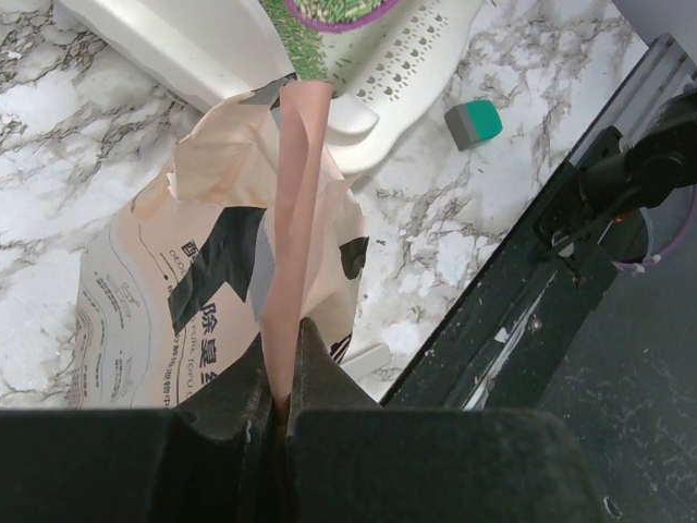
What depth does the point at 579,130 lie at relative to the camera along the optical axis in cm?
58.5

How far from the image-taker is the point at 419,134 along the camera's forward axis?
482mm

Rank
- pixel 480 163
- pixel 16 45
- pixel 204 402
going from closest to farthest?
pixel 204 402 → pixel 16 45 → pixel 480 163

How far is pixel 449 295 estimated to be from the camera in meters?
0.458

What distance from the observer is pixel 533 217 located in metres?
0.527

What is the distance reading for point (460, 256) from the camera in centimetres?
47.3

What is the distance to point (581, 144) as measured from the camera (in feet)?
1.910

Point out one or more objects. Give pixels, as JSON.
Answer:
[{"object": "paper bag", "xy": [175, 272]}]

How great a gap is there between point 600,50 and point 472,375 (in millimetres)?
471

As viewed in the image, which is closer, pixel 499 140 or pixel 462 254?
pixel 462 254

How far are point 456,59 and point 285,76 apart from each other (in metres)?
0.176

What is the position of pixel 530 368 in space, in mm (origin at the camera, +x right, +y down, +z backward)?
(180, 106, -478)

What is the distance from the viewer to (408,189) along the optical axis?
46.3 centimetres

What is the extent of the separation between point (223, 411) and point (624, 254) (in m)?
0.600

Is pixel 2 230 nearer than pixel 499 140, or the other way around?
pixel 2 230

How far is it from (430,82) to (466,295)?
20.2cm

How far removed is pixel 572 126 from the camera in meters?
0.581

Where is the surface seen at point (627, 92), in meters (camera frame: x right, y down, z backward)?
(0.362, -0.220, -0.637)
